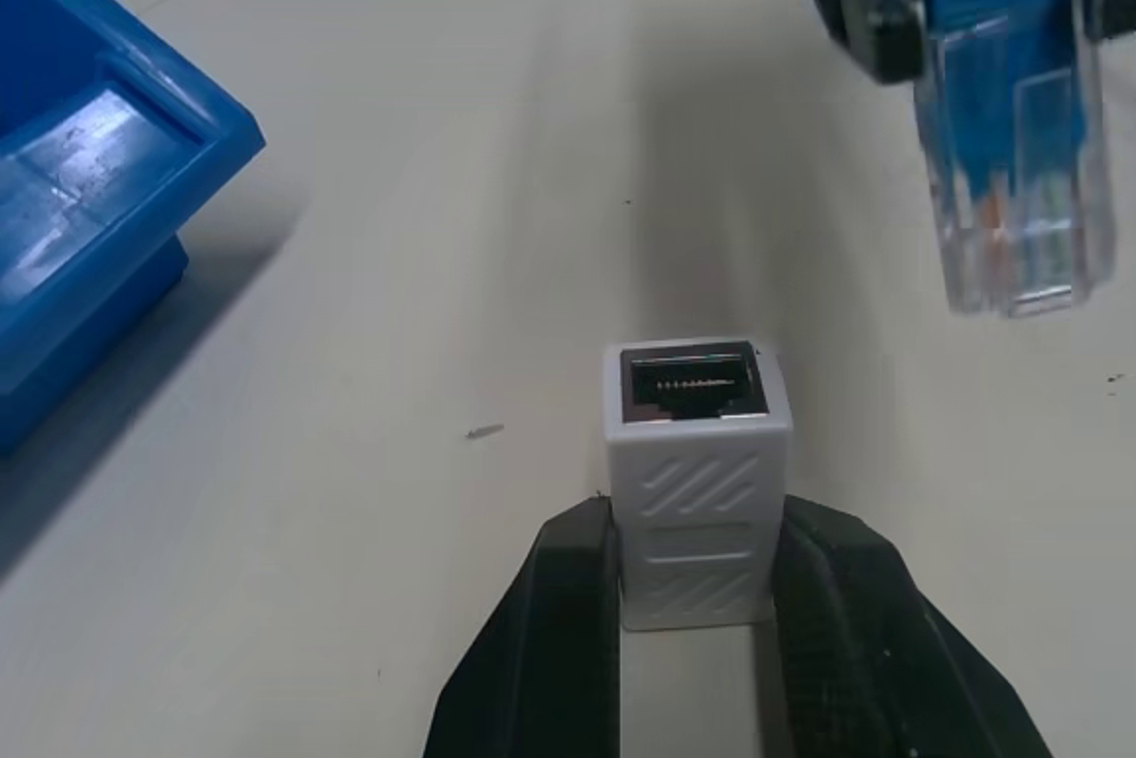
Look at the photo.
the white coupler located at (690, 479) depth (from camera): 8.7 centimetres
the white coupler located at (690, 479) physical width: 2.0 centimetres
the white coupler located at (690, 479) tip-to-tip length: 3.7 centimetres
